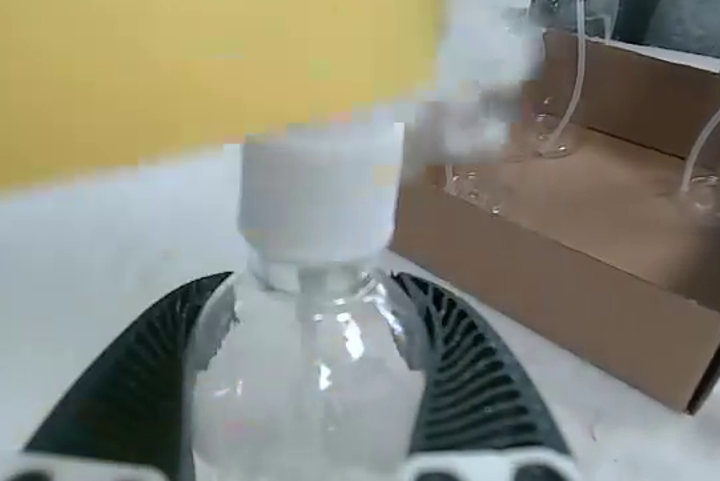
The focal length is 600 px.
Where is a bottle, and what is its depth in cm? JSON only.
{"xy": [306, 351], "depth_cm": 10.6}
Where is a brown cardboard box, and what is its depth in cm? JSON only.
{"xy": [650, 261], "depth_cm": 30.2}
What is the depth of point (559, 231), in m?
0.324
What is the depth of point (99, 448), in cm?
8.1
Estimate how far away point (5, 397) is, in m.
0.246
